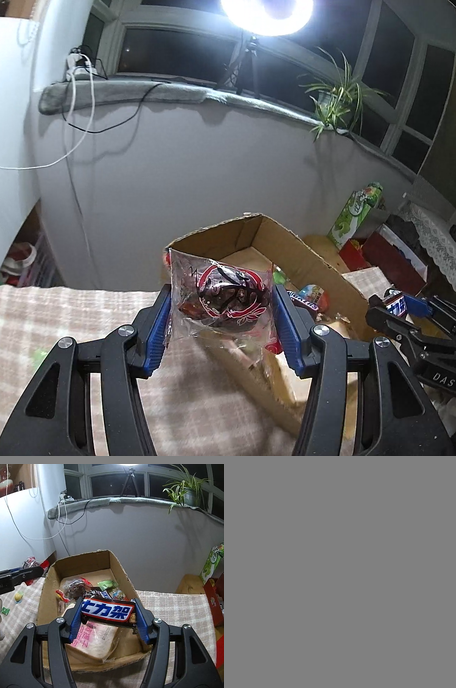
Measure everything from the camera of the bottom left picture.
far object pixel (x=78, y=506) vs the checked cloth at (x=176, y=607) = pixel (x=78, y=506)
camera depth of the cardboard box at (x=121, y=569) (cm) = 22
measured depth of pixel (x=68, y=531) (cm) = 59
